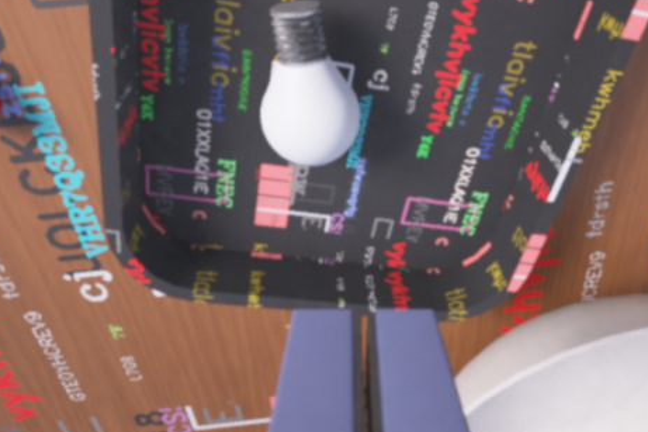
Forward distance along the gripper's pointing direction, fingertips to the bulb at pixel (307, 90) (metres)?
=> 0.08 m along the approach axis.
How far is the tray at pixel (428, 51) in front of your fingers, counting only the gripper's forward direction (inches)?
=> Close to 4 in.
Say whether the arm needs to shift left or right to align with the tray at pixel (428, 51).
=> Looks like right.
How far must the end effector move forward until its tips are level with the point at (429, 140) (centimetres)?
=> 11 cm or so.
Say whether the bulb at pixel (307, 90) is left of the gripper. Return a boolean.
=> True
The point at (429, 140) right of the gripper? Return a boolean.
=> True
